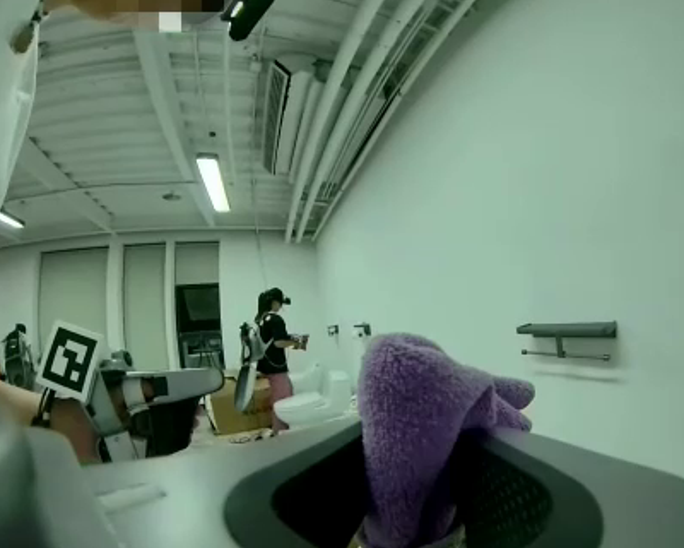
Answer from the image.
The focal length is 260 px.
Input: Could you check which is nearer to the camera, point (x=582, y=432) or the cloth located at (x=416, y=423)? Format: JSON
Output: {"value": "cloth located at (x=416, y=423)"}
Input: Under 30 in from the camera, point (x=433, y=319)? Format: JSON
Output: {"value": false}
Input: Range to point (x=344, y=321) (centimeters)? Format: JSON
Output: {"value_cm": 295.0}
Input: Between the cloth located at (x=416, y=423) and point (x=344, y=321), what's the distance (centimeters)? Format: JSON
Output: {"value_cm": 291.8}
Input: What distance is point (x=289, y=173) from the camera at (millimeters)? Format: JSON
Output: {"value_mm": 2711}
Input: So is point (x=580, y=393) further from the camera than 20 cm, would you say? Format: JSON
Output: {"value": true}
